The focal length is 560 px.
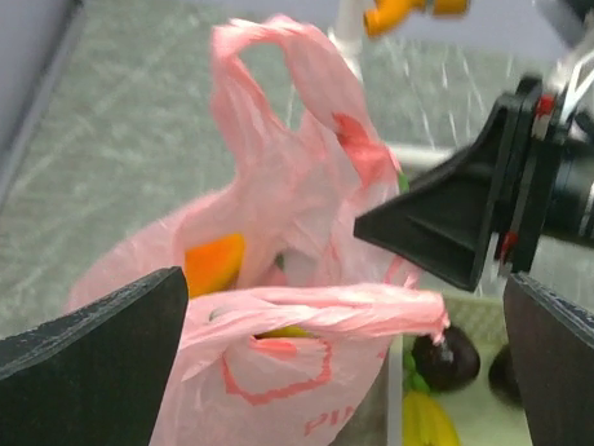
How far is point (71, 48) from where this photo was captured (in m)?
0.742

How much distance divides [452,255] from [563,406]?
192 mm

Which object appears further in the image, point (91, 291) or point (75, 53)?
point (75, 53)

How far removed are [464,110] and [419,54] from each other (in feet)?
0.408

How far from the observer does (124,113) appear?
68.9cm

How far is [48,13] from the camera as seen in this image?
75.6 centimetres

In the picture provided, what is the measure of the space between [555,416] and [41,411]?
0.295 feet

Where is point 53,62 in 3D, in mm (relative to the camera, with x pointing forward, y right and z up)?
(772, -317, 211)

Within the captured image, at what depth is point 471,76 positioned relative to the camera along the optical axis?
0.820 m

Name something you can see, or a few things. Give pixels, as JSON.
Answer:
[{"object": "orange fruit", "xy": [215, 261]}, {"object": "twisted bag handle", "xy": [337, 310]}]

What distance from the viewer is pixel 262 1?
827 mm

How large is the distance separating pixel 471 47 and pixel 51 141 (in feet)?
2.036

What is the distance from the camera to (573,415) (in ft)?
0.308

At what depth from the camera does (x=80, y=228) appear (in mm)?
593

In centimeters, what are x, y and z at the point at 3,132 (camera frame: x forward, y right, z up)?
(66.0, -32.3, 10.1)

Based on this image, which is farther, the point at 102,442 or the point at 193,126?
the point at 193,126

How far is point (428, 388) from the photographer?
50.4 cm
